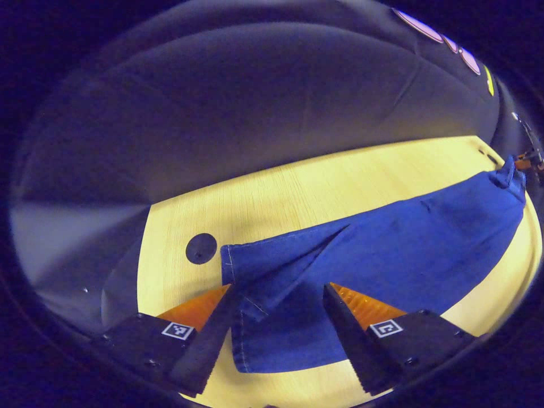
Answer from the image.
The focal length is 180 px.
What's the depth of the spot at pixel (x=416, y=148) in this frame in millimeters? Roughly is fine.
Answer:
292 millimetres
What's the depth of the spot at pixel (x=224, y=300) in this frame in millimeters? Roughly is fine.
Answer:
124 millimetres
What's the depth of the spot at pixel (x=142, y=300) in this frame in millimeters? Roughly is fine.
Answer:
194 millimetres
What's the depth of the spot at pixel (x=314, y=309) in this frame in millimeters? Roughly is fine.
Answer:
168 millimetres
